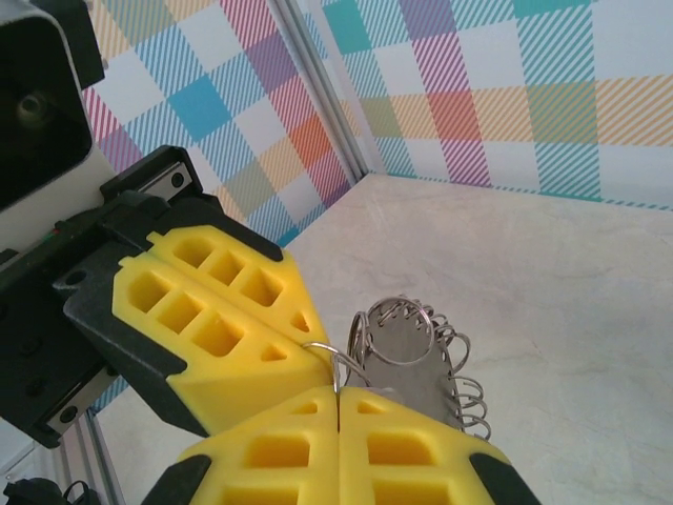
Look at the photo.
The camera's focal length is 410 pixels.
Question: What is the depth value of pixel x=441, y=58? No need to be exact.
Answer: Roughly 63 cm.

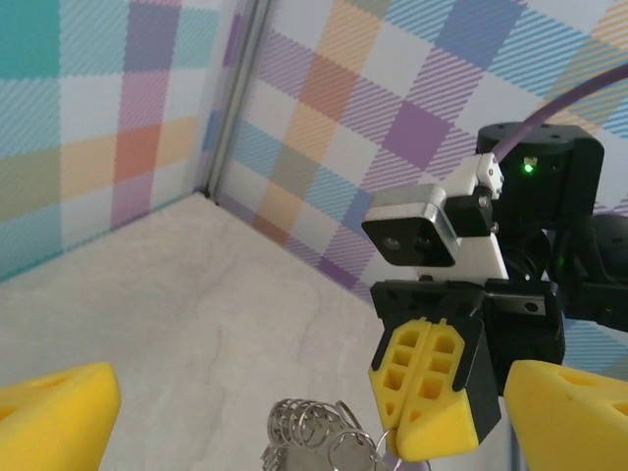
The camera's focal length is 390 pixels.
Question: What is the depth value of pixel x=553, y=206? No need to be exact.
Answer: Roughly 24 cm.

